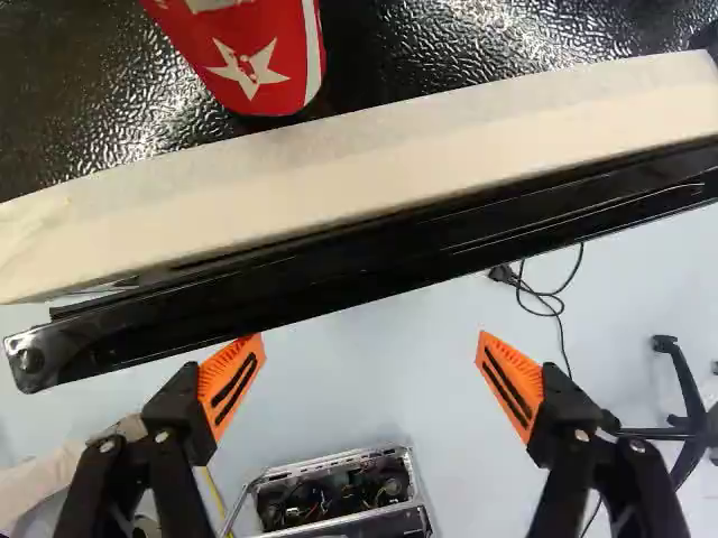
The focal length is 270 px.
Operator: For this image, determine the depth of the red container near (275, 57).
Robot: Looks like 4.0 inches.
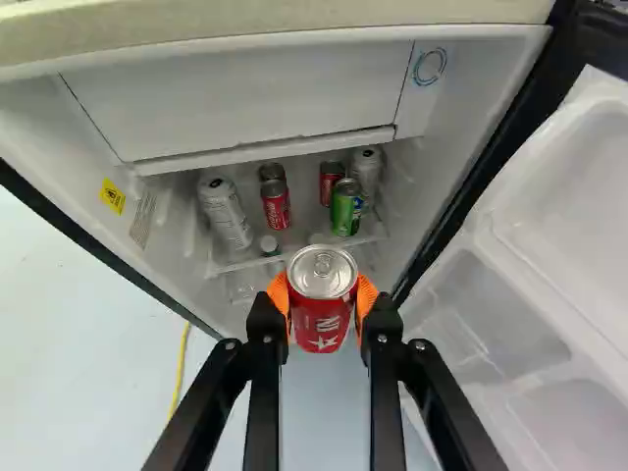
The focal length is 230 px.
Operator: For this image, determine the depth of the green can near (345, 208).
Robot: Looks like 17.9 inches.
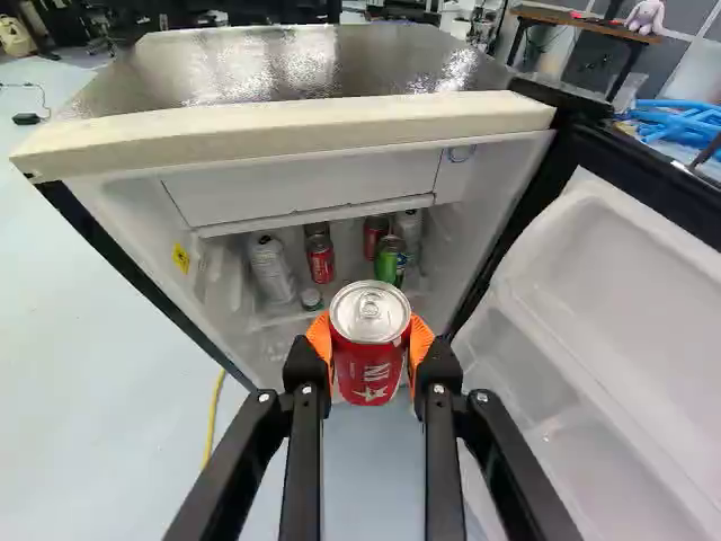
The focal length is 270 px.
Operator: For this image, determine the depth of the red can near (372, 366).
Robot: Looks like 7.1 inches.
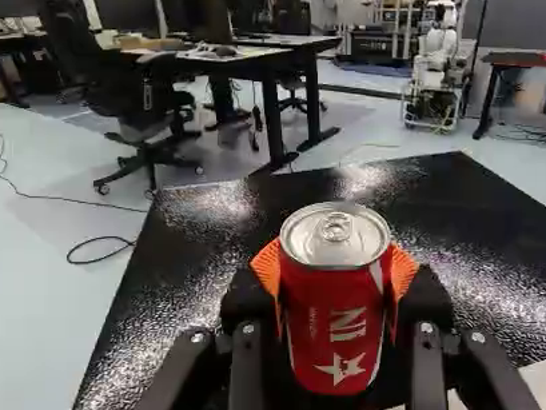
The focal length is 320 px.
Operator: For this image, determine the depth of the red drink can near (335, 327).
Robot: Looks like 6.3 inches.
